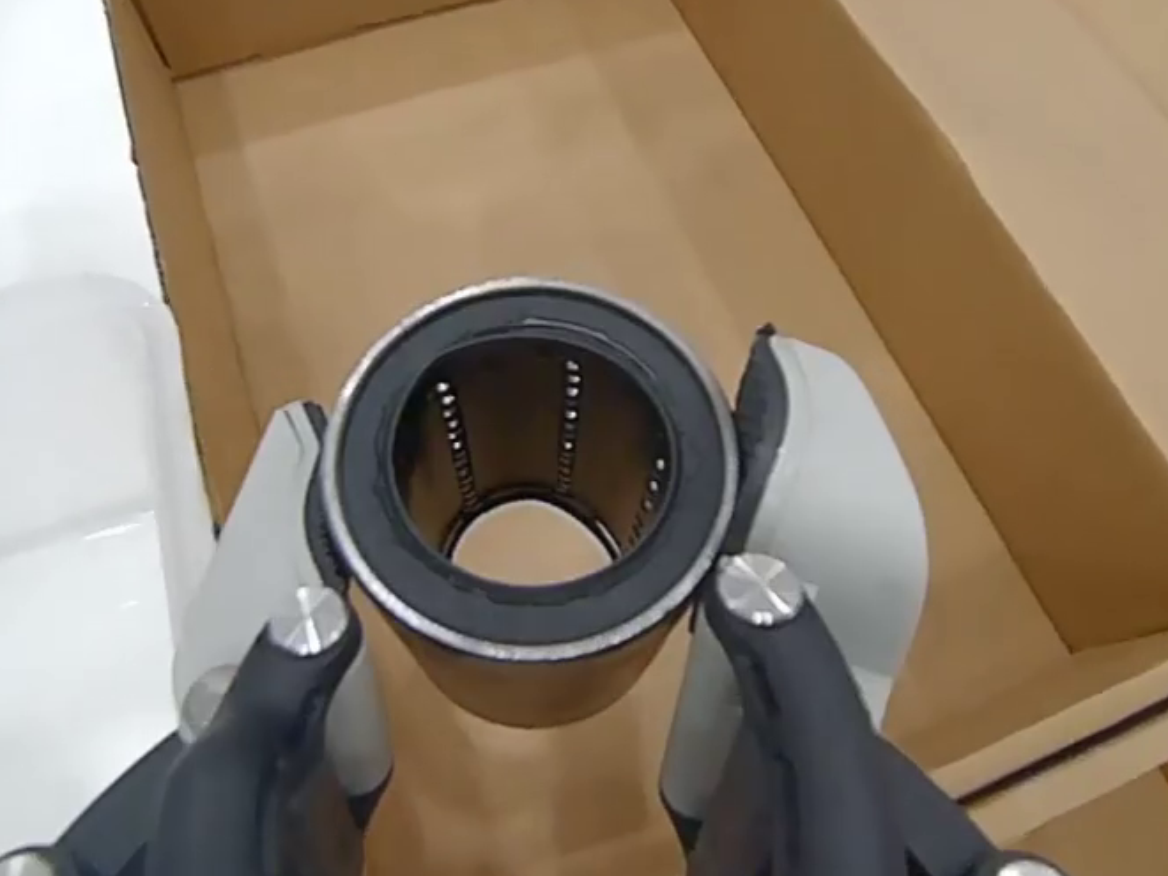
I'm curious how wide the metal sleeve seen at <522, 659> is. Around 5.0 centimetres across.
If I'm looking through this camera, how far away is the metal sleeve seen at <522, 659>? Looks like 9.5 centimetres.
